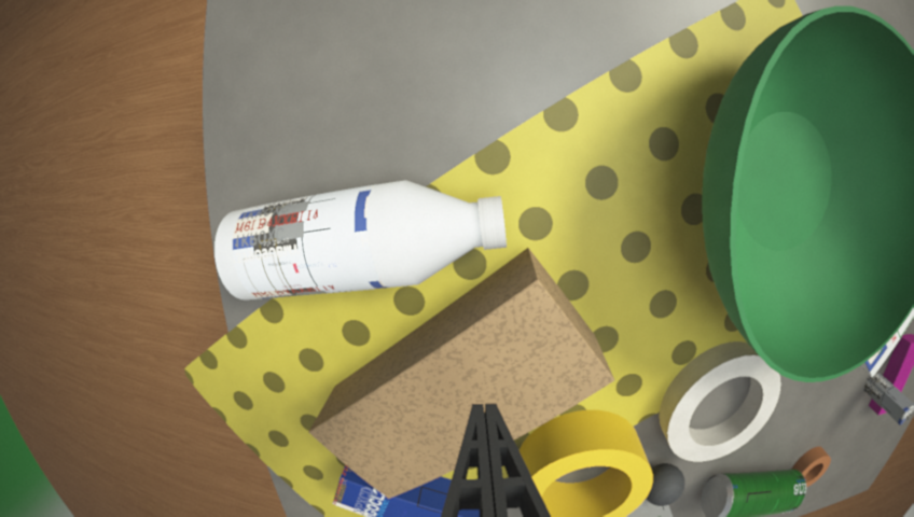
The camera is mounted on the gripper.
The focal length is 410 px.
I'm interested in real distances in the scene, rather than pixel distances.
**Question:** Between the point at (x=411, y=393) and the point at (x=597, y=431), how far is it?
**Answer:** 15.1 centimeters

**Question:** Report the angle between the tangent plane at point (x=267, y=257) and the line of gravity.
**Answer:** 84 degrees

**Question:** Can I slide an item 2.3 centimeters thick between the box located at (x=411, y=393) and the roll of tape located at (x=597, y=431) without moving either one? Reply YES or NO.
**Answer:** YES

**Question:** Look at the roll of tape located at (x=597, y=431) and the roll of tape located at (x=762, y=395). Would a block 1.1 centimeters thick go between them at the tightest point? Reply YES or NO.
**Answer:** YES

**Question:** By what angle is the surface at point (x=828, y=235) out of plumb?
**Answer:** 59 degrees

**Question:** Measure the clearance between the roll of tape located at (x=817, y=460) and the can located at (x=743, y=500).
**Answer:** 0.6 centimeters

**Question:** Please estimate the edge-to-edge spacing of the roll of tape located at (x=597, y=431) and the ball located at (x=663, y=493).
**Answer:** 1.5 centimeters

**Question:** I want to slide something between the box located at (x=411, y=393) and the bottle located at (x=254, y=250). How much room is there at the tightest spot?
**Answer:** 1.7 centimeters

